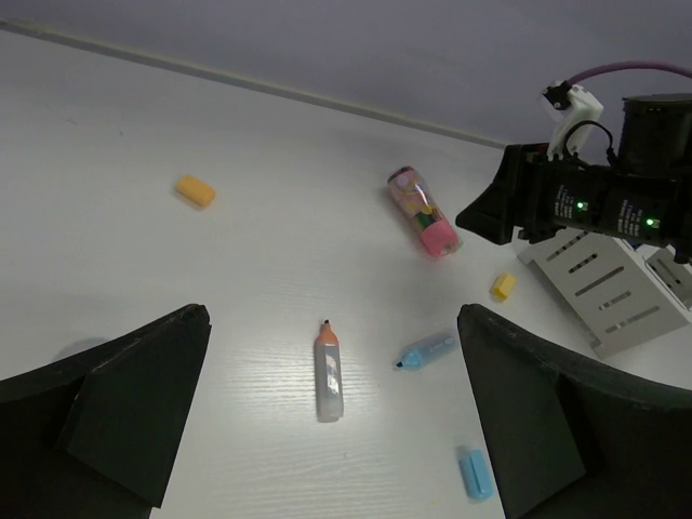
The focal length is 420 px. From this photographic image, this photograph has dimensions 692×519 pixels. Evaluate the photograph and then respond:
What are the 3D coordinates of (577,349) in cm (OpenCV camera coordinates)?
(31.8, 11.7, 58.4)

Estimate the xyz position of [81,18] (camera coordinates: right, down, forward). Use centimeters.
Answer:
(-35.1, -32.4, 55.0)

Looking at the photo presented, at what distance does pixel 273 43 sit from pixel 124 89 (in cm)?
21.4

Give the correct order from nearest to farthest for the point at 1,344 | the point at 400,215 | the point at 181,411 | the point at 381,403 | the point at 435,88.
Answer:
the point at 181,411 < the point at 1,344 < the point at 381,403 < the point at 400,215 < the point at 435,88

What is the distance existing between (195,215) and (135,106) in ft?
0.579

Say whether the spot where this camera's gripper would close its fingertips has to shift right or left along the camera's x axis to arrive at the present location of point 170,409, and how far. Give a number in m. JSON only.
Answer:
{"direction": "left", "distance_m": 0.045}

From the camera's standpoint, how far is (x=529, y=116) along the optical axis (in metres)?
0.777

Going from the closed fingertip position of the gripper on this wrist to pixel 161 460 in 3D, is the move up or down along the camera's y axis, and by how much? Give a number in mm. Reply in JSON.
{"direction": "down", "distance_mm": 37}

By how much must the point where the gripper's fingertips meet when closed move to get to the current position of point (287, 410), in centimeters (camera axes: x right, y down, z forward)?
(-5.3, 12.1, 25.0)

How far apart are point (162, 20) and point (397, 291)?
478mm

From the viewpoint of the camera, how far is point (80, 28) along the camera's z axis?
1.836 feet

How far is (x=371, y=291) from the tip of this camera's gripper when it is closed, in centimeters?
35.9

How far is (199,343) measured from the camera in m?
0.143

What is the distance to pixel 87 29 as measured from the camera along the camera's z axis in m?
0.562

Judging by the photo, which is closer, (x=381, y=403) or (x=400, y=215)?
(x=381, y=403)

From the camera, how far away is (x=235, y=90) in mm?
604

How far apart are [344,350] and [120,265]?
0.791 feet

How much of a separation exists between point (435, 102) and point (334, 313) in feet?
1.483

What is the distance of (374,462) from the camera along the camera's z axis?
0.405 metres

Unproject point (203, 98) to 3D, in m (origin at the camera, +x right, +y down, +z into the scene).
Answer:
(-0.197, -0.226, 0.571)

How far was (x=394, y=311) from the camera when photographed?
0.504 m

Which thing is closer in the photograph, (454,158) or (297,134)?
(297,134)

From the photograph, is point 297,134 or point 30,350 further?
point 297,134

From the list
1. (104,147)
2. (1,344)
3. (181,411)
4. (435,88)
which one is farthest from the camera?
(435,88)

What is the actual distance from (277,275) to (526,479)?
1.301 feet

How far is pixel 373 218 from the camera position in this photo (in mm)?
571

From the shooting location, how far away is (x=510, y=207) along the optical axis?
0.417 meters
